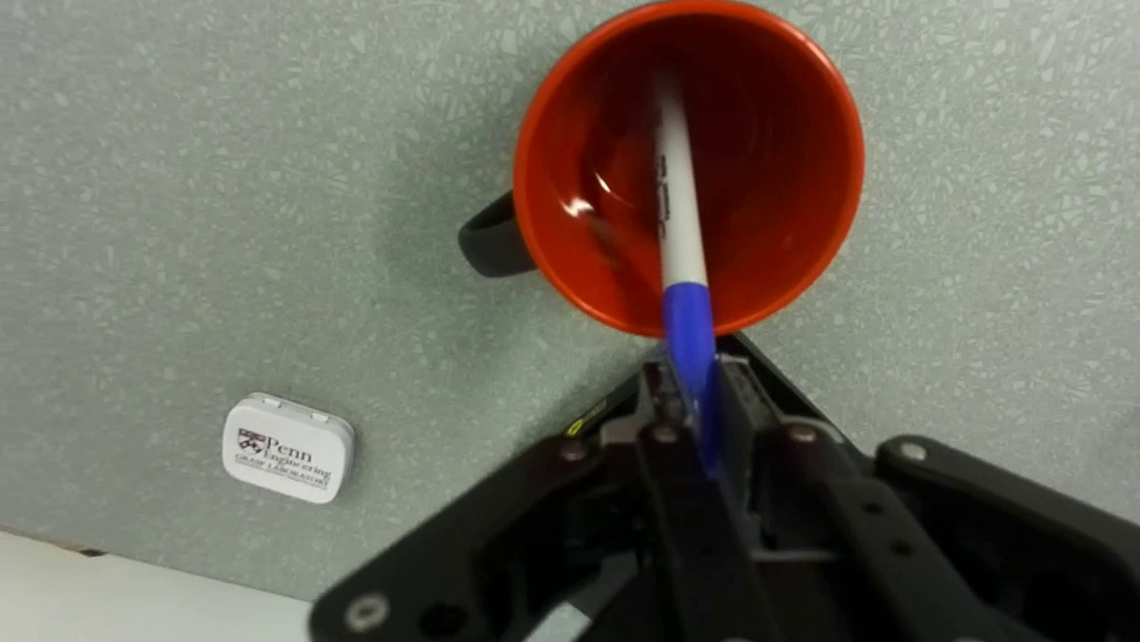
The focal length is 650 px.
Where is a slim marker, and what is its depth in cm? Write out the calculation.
Position in the image: (682, 214)
Edges: (661, 277), (705, 273)
Span in the image = sqrt((705 - 661)**2 + (277 - 273)**2) = 44 px
Real span ~ 1.2 cm
Distance = focal length * real span / span in the image = 650 * 1.2 / 44 = 17.7 cm
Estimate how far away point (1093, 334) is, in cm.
26.8
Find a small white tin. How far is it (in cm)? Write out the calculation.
Position in the image: (289, 447)
Edges: (224, 428), (351, 467)
Span in the image = sqrt((351 - 224)**2 + (467 - 428)**2) = 133 px
Real span ~ 6.3 cm
Distance = focal length * real span / span in the image = 650 * 6.3 / 133 = 30.8 cm
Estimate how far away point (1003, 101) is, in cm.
23.0
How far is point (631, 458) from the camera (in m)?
0.128
